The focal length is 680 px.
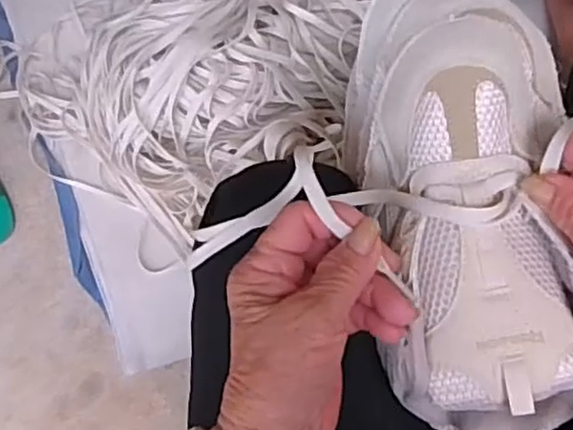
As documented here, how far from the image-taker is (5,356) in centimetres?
83.1

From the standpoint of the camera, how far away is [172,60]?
0.652m

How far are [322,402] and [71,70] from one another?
2.038ft

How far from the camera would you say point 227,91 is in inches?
25.16

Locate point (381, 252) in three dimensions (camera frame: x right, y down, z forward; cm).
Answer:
(4.6, 1.8, 32.7)

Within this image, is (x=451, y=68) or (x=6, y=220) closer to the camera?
(x=451, y=68)

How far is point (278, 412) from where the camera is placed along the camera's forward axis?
0.922ft

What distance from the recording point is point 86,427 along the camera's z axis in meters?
0.833

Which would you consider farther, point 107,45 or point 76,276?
point 76,276

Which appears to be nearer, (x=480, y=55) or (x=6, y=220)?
(x=480, y=55)

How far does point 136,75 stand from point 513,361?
48.4 cm

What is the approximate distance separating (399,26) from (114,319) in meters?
0.558

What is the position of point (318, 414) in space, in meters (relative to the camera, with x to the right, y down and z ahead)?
(0.014, 0.087, 0.295)

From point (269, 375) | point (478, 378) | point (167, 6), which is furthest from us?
point (167, 6)

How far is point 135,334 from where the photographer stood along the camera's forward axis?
2.659 ft

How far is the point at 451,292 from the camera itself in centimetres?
32.2

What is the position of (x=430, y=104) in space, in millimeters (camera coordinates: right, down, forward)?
(71, -54, 332)

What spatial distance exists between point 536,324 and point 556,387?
0.097 feet

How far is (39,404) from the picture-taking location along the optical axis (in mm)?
823

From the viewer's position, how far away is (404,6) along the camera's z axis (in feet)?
1.256

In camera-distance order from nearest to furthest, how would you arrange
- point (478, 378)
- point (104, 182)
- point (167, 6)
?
point (478, 378)
point (167, 6)
point (104, 182)

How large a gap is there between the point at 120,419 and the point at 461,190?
2.108 feet

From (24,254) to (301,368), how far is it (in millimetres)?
631
